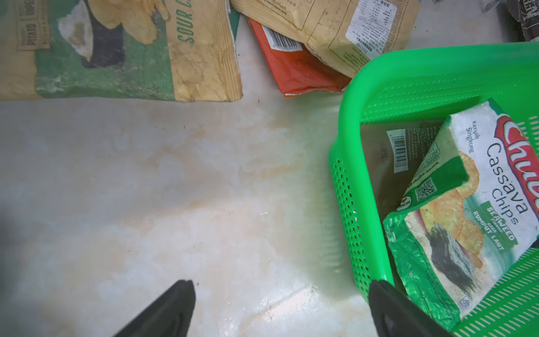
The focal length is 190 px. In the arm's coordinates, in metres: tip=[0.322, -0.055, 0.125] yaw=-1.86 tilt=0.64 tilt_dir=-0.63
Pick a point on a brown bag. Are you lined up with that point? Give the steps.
Brown bag: at (379, 163)
Going straight down, the gripper lands at: (250, 241)
Gap right in the picture ≈ 0.164 m
Gap up in the picture ≈ 0.085 m
Picture right, in the arm's axes = (cos(yaw), sin(yaw)) = (cos(-1.86), sin(-1.86)) = (-0.285, -0.958)
Picture up, in the arm's axes = (-sin(yaw), cos(yaw)) = (0.958, -0.285)
Move = gap right · picture right + gap up · picture up = 0.164 · (-0.285, -0.958) + 0.085 · (0.958, -0.285) = (0.035, -0.181) m
Target = tip + move = (0.322, -0.055) + (0.035, -0.181) = (0.357, -0.236) m
Length of the move = √(0.035² + (-0.181)²) = 0.184 m
Lined up (within 0.02 m)? 0.184 ≥ 0.02, so no
